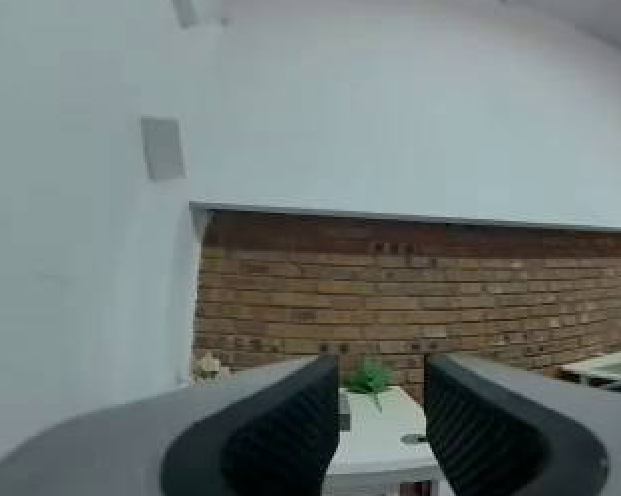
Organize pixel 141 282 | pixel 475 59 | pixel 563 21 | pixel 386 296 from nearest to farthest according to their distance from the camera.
pixel 141 282 < pixel 386 296 < pixel 475 59 < pixel 563 21

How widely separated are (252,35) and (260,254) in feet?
3.550

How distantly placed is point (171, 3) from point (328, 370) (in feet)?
4.735

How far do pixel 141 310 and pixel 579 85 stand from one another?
8.658 feet

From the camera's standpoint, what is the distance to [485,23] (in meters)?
1.385

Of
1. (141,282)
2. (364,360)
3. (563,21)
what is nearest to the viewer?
(141,282)

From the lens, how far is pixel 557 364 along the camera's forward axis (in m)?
1.115

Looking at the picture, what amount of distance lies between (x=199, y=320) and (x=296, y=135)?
83.1cm

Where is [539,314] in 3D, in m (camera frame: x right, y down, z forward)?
(1.061, 0.353, 1.172)

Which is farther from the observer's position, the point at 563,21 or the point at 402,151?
the point at 563,21

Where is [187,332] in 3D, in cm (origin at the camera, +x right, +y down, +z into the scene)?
(-47.2, 32.4, 116.6)

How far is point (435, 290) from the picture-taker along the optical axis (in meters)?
1.215

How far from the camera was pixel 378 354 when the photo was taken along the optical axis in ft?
3.831

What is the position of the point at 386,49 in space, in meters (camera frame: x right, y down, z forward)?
(0.352, -1.019, 1.311)

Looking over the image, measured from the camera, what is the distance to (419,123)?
1215 millimetres

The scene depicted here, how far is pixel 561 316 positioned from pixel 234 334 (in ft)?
4.939

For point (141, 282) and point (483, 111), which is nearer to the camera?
point (141, 282)

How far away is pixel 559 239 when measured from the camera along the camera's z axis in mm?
1241

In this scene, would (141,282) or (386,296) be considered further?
(386,296)

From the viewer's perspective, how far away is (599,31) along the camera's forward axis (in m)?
1.395

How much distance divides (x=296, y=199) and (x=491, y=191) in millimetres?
841

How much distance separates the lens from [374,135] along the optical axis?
120.1cm

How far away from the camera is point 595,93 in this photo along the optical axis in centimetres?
128.6
